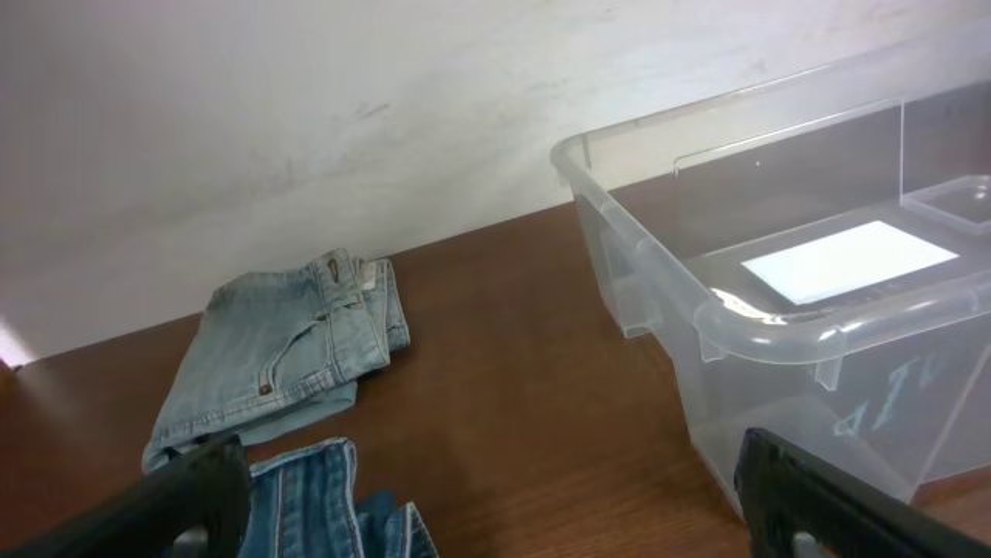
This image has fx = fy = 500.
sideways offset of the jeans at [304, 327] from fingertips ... Left by 18.1 cm.
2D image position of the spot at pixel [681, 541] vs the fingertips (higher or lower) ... Lower.
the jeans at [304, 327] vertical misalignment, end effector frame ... Down by 17.5 cm.
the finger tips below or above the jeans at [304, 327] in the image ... Below.
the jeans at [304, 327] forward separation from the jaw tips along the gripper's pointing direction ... 33.2 cm.
